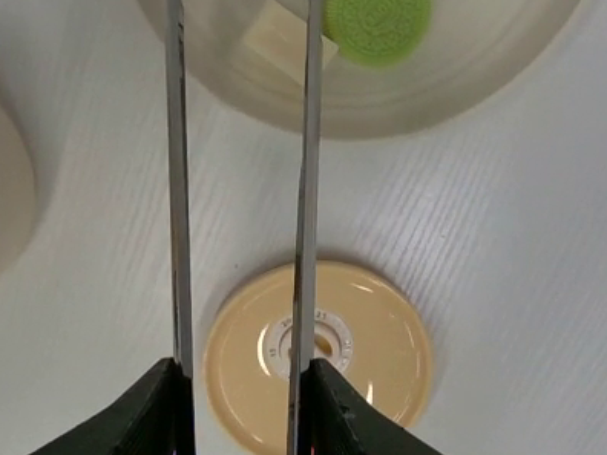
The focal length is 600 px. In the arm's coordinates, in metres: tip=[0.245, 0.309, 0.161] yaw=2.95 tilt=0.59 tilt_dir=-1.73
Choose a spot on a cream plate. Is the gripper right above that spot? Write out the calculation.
Cream plate: at (502, 51)
Going straight down, the gripper lands at: (251, 243)
Offset right in the image ≈ 0.105 m
Offset up in the image ≈ 0.087 m
Image right, in the arm's axes = (cos(yaw), sin(yaw)) = (cos(2.95), sin(2.95)) = (-0.982, 0.190)
Image up, in the arm's axes = (-sin(yaw), cos(yaw)) = (-0.190, -0.982)
Move = offset right × image right + offset up × image up = 0.105 × (-0.982, 0.190) + 0.087 × (-0.190, -0.982) = (-0.120, -0.065) m
New position = tip + move = (0.245, 0.309) + (-0.120, -0.065) = (0.125, 0.244) m
Length of the move = √((-0.120)² + (-0.065)²) = 0.136 m
Lined up (within 0.02 m)? 0.136 ≥ 0.02, so no
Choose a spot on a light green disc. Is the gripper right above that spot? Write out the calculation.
Light green disc: at (377, 5)
Going straight down, the gripper lands at: (251, 243)
Offset right in the image ≈ 0.052 m
Offset up in the image ≈ 0.104 m
Image right, in the arm's axes = (cos(yaw), sin(yaw)) = (cos(2.95), sin(2.95)) = (-0.982, 0.190)
Image up, in the arm's axes = (-sin(yaw), cos(yaw)) = (-0.190, -0.982)
Move = offset right × image right + offset up × image up = 0.052 × (-0.982, 0.190) + 0.104 × (-0.190, -0.982) = (-0.071, -0.092) m
New position = tip + move = (0.245, 0.309) + (-0.071, -0.092) = (0.174, 0.217) m
Length of the move = √((-0.071)² + (-0.092)²) = 0.116 m
Lined up (within 0.02 m)? 0.116 ≥ 0.02, so no
